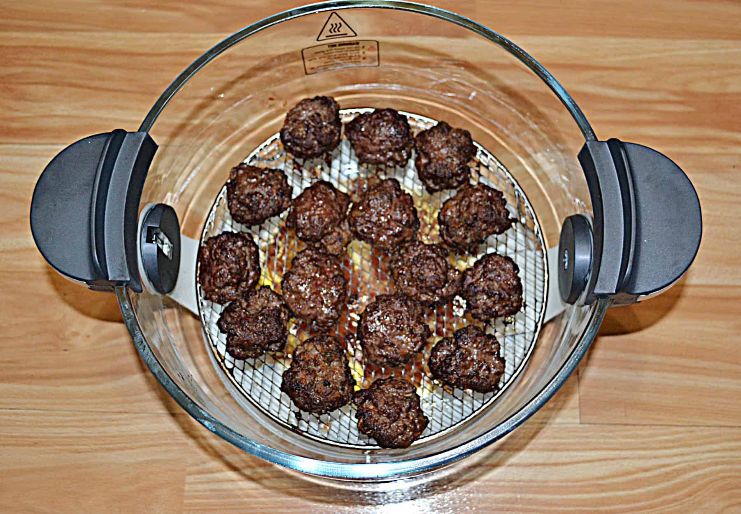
the black plastic handle located at (629, 226) vs the warning label located at (340, 55) nearer camera - the black plastic handle
the browned meatball located at (315, 288) depth estimate - 53.8cm
the wire mesh rack located at (376, 284) camera distance - 56.1cm
depth of pixel (704, 417) - 54.3cm
distance camera to pixel (604, 102) - 58.6cm
